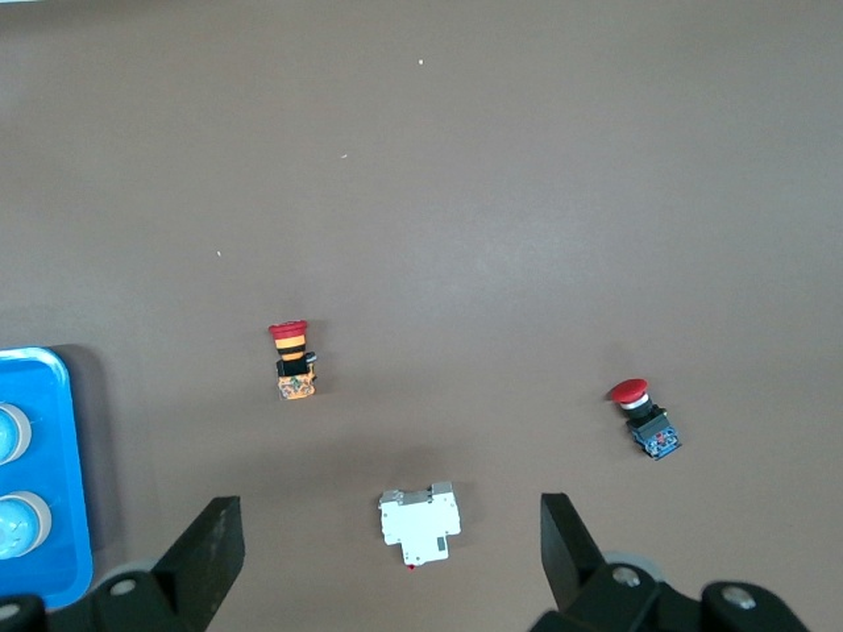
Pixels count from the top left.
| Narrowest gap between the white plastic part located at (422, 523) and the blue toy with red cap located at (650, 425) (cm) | 18.6 |
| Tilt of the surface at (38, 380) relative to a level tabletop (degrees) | 2 |
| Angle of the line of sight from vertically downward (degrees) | 1 |
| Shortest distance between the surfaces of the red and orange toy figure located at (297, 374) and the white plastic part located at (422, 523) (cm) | 12.5 |
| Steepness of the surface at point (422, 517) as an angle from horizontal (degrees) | 1 |
